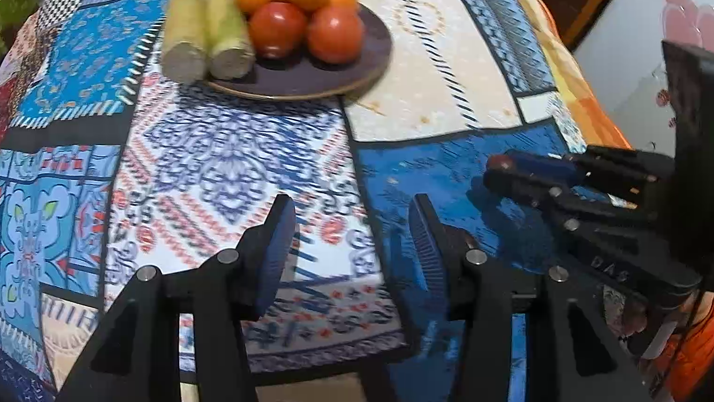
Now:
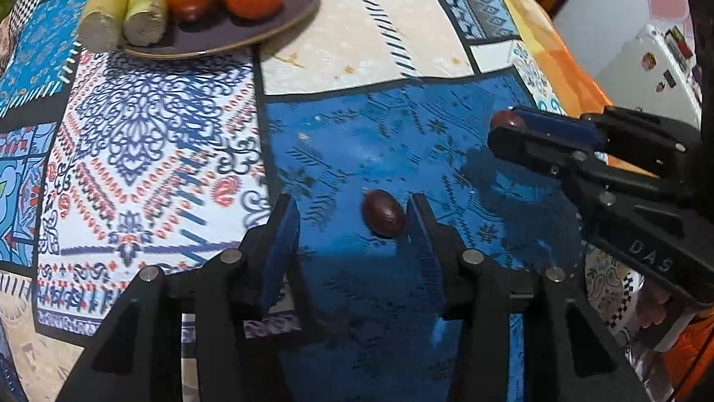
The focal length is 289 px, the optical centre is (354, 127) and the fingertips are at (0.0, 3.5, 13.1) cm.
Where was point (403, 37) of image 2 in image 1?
[465, 90]
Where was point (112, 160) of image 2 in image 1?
[207, 197]
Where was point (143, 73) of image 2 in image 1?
[227, 108]
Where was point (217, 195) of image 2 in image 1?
[325, 234]
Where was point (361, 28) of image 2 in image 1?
[430, 79]
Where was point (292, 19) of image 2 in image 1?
[374, 68]
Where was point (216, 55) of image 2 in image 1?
[306, 99]
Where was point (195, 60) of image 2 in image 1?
[284, 102]
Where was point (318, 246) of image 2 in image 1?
[414, 276]
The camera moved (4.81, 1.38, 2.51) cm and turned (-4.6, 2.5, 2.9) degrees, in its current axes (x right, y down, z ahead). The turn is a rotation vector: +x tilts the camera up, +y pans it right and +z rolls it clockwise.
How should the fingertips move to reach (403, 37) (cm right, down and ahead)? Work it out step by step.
In image 1: (465, 90)
Lens distortion: too large to triangulate
Depth by eye ≈ 22.3 cm
Right of the camera ≈ 4.0 cm
Down from the camera ≈ -7.3 cm
Offset = (right, down, depth) − fingertips = (4.0, -7.3, 22.3) − (0.0, 3.5, 13.1) = (4.0, -10.8, 9.2) cm
Between the fingers? no
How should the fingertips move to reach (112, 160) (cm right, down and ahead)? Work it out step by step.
In image 1: (207, 197)
Lens distortion: too large to triangulate
Depth by eye ≈ 12.1 cm
Right of the camera ≈ -13.8 cm
Down from the camera ≈ 1.9 cm
Offset = (right, down, depth) − fingertips = (-13.8, 1.9, 12.1) − (0.0, 3.5, 13.1) = (-13.8, -1.6, -1.0) cm
Between the fingers? no
